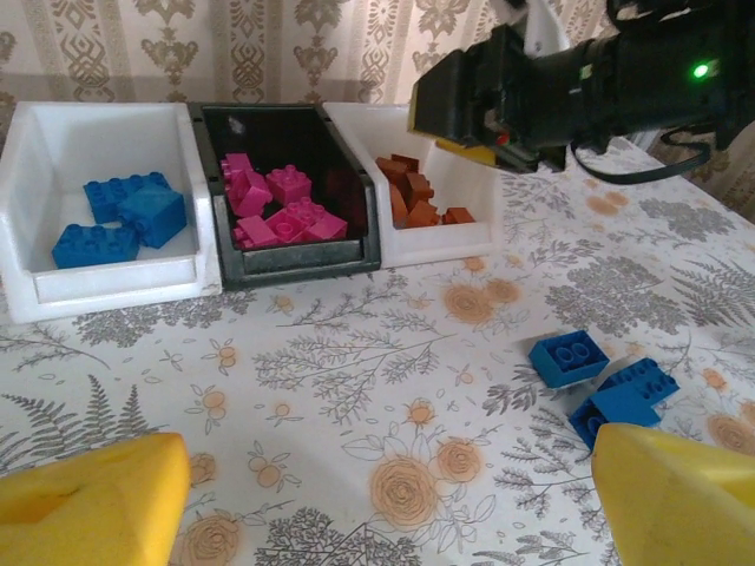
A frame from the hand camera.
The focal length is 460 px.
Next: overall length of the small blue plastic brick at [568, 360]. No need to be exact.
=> 5 cm
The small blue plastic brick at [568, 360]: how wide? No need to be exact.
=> 4 cm
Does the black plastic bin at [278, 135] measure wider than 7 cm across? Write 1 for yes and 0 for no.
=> 1
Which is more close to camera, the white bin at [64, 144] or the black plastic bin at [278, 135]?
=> The white bin
